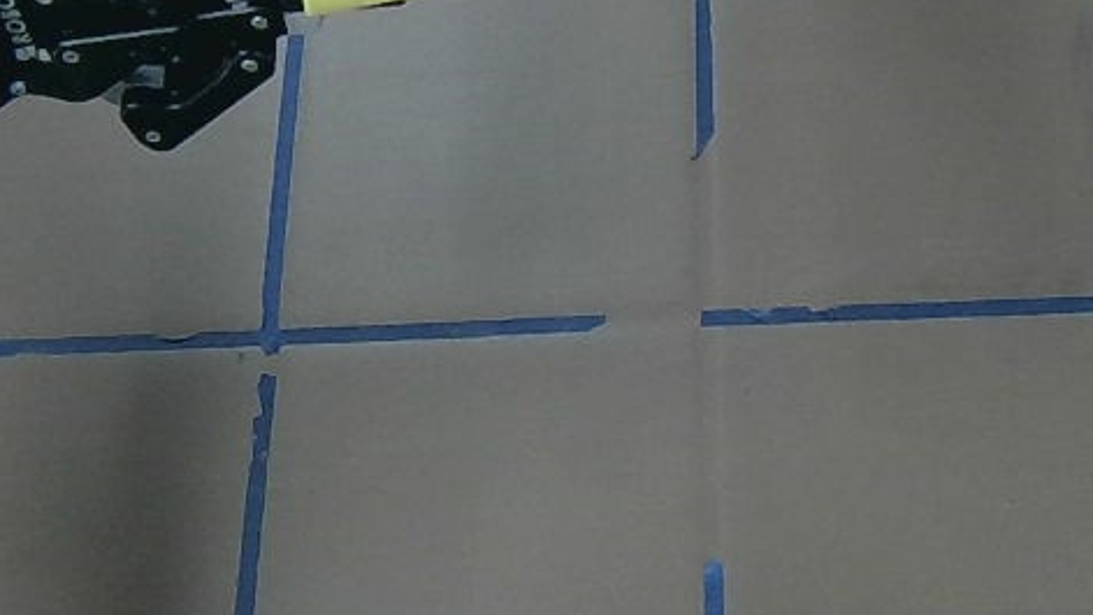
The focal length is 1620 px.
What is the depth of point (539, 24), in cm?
97.0
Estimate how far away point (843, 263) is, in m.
0.90
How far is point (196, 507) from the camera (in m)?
0.86
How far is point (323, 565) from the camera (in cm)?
83.8
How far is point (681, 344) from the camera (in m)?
0.88
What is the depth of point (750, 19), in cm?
96.0
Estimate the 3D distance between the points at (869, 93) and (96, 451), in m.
0.47
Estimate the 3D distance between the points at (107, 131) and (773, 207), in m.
0.40
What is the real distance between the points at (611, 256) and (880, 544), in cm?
22.0
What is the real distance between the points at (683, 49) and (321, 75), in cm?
21.6
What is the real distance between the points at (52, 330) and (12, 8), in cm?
46.0
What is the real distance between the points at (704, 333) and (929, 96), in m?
0.20
